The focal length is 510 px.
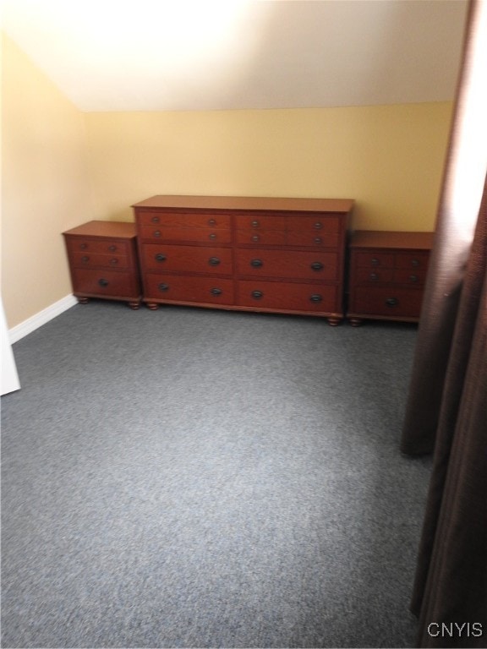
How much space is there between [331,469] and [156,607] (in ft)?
2.69

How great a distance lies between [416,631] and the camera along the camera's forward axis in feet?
4.51

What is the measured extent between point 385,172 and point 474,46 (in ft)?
6.34

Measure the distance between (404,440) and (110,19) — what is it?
8.51 feet

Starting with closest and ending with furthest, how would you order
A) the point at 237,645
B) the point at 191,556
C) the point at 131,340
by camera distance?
the point at 237,645, the point at 191,556, the point at 131,340

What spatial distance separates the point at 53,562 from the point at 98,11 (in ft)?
8.67

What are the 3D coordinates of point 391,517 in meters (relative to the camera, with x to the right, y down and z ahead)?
(0.50, 0.66, 1.75)

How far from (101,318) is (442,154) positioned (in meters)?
2.38

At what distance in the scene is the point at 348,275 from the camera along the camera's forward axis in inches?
127

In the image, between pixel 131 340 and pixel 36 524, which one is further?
pixel 131 340

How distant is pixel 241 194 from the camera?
3.52 metres

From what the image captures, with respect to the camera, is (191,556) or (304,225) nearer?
(191,556)

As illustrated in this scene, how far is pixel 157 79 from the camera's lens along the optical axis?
3.17m

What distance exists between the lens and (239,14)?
2.61 m

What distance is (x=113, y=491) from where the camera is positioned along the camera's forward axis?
191 cm

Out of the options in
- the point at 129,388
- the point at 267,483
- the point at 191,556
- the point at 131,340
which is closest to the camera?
the point at 191,556

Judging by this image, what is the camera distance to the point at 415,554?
161 centimetres

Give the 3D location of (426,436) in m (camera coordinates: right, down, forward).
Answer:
(0.70, 0.43, 1.97)

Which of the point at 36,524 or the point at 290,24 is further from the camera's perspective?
the point at 290,24

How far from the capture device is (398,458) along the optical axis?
204cm

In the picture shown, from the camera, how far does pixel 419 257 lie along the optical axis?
2.93 meters

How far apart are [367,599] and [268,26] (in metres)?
2.63

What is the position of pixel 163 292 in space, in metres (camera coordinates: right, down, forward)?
(-0.54, -0.22, 3.48)
